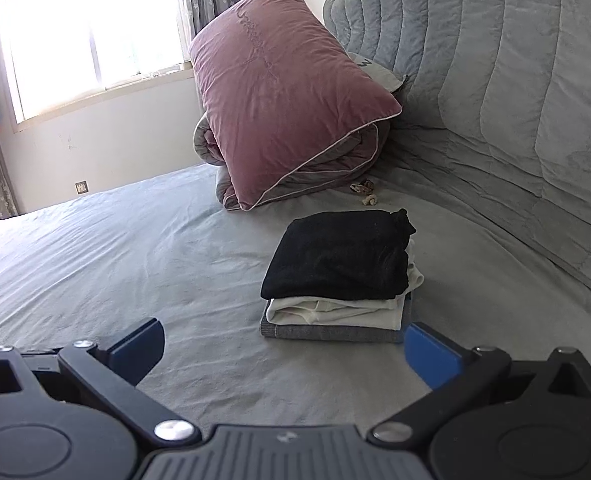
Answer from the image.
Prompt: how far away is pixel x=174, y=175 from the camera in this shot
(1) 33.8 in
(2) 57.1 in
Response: 2

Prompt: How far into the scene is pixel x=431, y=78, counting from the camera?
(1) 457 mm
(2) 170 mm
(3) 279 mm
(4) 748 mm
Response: 4

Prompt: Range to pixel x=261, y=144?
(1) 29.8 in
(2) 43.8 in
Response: 1

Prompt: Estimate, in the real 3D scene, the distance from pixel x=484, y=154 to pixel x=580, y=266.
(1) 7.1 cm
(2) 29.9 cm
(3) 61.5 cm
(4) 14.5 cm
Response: 2

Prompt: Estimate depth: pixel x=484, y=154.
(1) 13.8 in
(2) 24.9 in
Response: 2

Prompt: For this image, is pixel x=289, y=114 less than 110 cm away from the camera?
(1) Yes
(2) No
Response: 1

